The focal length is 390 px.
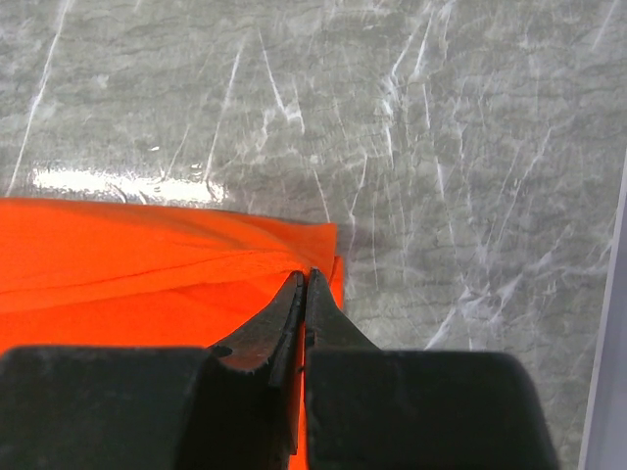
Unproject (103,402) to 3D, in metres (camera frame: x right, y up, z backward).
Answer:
(-0.018, -0.014, -0.031)

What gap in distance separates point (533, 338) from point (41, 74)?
0.35 metres

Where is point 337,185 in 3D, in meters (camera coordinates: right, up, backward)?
(0.010, 0.029, -0.238)

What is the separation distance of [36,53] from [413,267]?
26.9 cm

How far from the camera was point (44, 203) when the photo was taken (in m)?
0.24

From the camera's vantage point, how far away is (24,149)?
0.24 metres

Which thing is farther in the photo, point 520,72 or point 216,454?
point 520,72

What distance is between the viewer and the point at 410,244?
0.24m

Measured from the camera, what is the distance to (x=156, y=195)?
0.24 meters

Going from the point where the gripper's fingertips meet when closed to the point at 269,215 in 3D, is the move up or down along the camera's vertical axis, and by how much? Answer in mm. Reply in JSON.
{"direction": "up", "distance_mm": 29}

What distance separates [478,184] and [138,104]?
0.22m

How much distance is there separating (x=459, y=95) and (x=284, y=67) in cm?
10.8

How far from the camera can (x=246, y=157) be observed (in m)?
0.24

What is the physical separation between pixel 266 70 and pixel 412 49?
8.9 centimetres

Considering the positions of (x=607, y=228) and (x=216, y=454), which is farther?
(x=607, y=228)

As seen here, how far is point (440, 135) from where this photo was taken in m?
0.23

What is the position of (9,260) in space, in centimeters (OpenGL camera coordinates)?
(-19.8, -1.8, -24.2)

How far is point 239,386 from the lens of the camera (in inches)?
1.78

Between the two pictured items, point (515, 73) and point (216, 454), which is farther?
point (515, 73)

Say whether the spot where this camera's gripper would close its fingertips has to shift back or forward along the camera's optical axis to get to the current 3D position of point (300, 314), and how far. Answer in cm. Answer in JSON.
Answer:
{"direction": "back", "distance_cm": 4.6}

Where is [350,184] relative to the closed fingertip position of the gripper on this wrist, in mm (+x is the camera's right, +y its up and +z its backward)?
(23, 48, -88)

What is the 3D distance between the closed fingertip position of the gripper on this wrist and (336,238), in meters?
0.09

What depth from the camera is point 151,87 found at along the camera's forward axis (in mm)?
236

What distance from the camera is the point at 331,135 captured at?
23.6 centimetres
